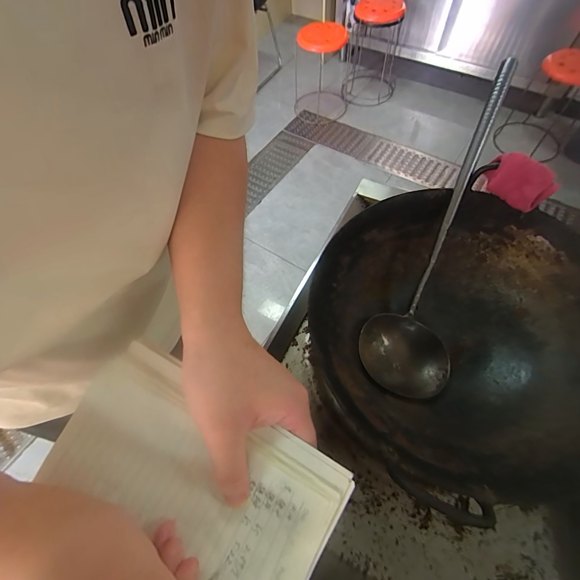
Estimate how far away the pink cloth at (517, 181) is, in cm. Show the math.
Endpoints: (492, 161), (553, 194)
True size: about 9.6 cm
Size in the image = sqrt((553 - 492)^2 + (194 - 161)^2) = 69 px
Focal length: about 310 px
Depth = focal length * true size / size in the image = 310 * 9.6 / 69 = 43.1 cm
